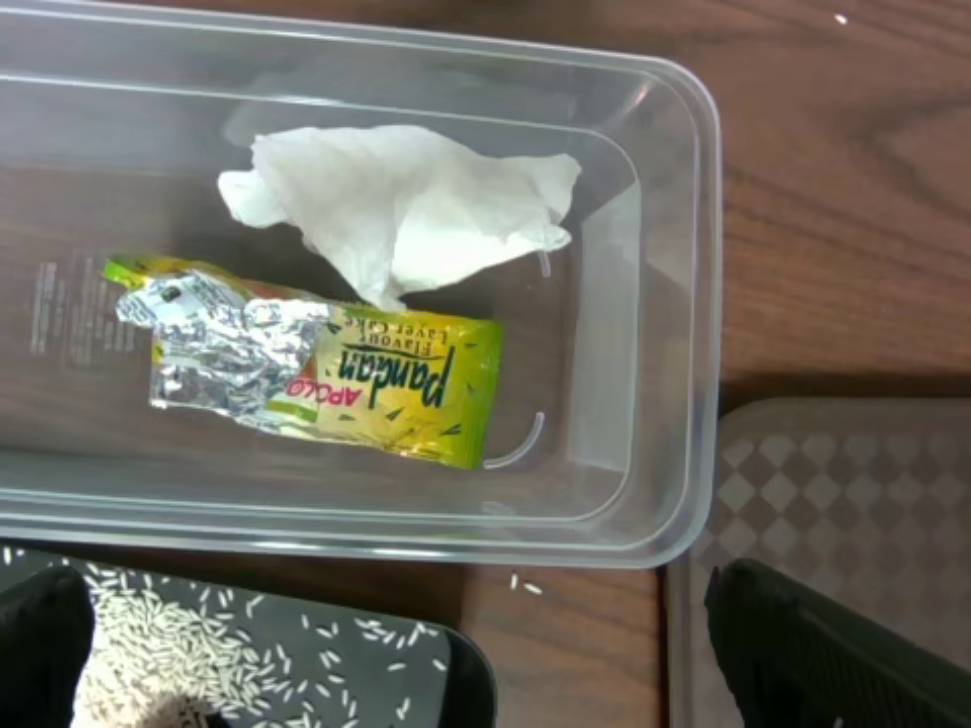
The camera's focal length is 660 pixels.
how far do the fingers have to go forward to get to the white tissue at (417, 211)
Projected onto the approach axis, the distance from the fingertips to the white tissue at (417, 211) comes to 0.14 m.
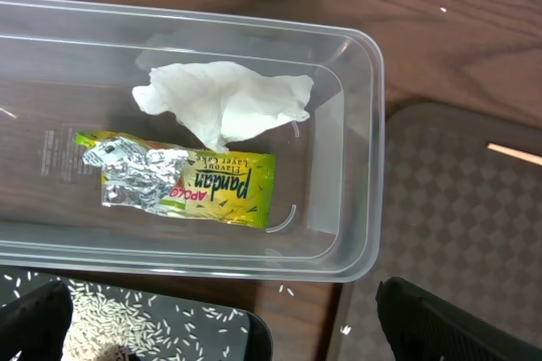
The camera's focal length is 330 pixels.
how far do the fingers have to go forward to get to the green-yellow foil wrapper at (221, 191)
Projected onto the approach axis, the distance from the fingertips to the green-yellow foil wrapper at (221, 191) comes to 0.14 m.
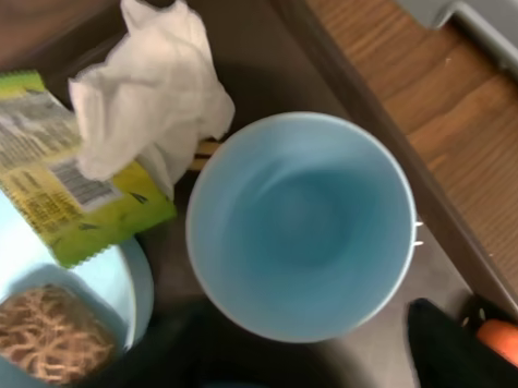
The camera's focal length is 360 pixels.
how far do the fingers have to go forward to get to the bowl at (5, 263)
Projected onto the approach axis, the distance from the fingertips to the bowl at (5, 263) comes to 0.08 m.
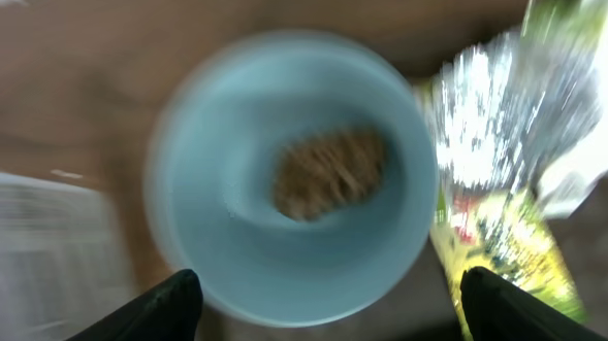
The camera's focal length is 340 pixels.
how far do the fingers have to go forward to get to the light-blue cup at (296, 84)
Projected onto the approach axis, the distance from the fingertips to the light-blue cup at (296, 84) comes to 0.10 m.
